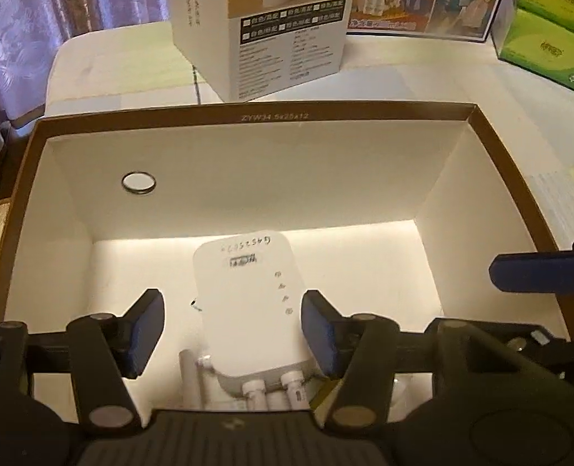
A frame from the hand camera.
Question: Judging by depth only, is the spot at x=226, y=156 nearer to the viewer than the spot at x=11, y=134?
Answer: yes

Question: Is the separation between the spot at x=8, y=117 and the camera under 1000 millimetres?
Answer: no

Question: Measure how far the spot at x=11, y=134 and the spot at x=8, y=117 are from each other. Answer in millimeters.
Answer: It comes to 67 millimetres.

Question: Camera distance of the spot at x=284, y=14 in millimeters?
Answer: It's 312 millimetres away.

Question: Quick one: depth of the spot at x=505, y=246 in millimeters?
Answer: It's roughly 207 millimetres from the lens.

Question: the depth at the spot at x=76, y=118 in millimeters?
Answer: The camera is 182 millimetres from the spot at x=76, y=118.

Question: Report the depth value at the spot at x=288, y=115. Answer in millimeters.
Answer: The spot at x=288, y=115 sits about 205 millimetres away.

